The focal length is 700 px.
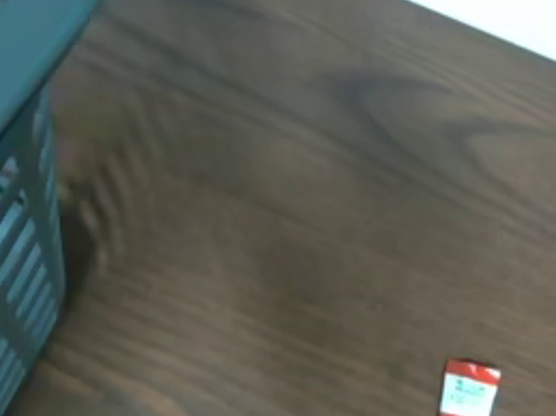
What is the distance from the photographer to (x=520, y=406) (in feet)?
1.357

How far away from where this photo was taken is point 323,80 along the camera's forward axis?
1.638 feet

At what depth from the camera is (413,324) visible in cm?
42.9

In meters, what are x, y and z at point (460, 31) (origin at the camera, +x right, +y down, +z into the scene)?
(0.142, -0.136, 0.534)

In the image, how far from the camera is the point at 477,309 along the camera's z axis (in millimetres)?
438

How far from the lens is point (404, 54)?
0.518 m

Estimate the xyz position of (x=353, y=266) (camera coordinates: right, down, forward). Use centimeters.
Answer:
(4.9, 3.8, 44.2)

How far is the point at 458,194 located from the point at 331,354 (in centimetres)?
14.7

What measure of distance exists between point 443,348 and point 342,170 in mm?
136

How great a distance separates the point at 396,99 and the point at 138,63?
17.7cm

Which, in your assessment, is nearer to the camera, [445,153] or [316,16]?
[445,153]

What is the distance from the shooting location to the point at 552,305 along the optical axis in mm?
445

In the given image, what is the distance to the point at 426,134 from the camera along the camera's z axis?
19.31 inches

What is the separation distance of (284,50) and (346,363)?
0.227m

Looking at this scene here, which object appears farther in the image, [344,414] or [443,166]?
[443,166]

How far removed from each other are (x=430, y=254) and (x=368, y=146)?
8.6 cm

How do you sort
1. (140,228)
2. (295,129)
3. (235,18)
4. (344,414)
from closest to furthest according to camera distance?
1. (344,414)
2. (140,228)
3. (295,129)
4. (235,18)

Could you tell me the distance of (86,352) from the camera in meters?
0.402

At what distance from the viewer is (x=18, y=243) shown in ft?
0.926

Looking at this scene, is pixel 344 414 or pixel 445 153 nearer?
pixel 344 414

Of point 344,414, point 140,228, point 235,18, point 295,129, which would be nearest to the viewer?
point 344,414

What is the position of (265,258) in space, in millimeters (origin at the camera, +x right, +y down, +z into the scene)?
(-6, 32, 437)

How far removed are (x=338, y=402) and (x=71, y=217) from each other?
7.58 inches
